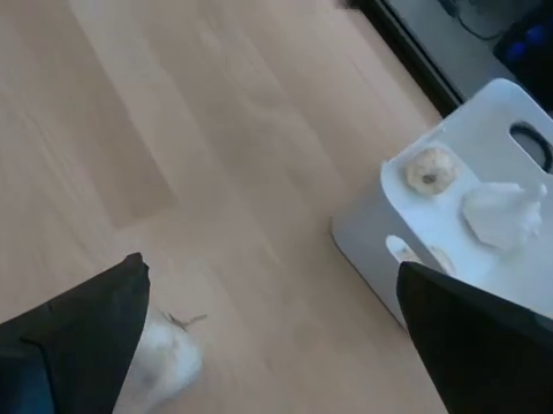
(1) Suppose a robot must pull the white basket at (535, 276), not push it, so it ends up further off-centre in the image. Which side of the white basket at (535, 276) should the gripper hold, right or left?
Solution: right
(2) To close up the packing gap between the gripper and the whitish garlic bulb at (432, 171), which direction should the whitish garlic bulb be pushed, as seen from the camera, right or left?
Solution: left
